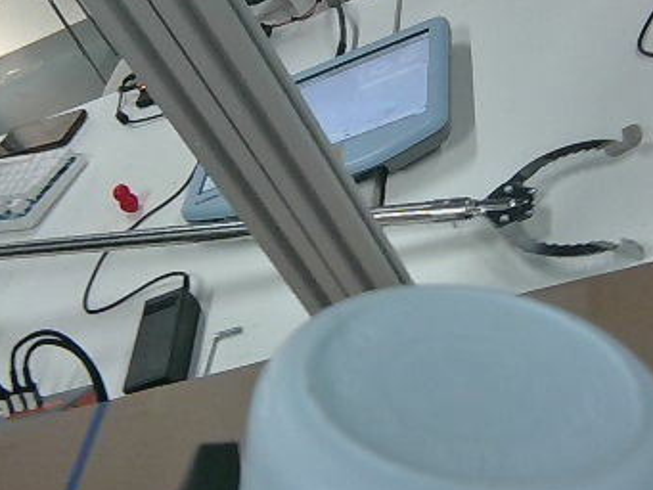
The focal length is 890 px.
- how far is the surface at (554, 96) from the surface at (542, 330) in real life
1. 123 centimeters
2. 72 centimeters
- 2. 72 centimeters
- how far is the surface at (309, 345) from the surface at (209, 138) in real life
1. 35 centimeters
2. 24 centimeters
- 1. 35 centimeters
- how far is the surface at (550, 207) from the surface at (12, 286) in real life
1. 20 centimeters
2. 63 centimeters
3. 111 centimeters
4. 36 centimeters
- 2. 63 centimeters
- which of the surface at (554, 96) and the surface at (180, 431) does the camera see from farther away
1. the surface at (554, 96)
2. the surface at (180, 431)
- 1. the surface at (554, 96)
